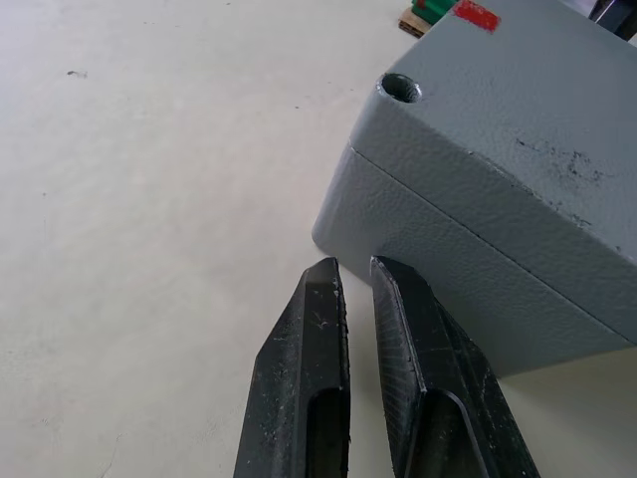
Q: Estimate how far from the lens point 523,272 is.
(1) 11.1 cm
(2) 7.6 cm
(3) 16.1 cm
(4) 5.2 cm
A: 2
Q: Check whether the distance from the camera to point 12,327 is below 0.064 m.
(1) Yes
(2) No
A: 2
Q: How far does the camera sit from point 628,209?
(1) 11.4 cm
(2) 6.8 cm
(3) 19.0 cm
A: 2
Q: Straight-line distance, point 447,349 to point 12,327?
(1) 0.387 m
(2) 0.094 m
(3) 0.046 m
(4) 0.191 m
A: 2
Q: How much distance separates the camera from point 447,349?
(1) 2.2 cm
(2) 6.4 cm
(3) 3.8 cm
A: 2
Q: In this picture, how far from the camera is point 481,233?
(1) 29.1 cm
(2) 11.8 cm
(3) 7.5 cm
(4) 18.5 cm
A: 3
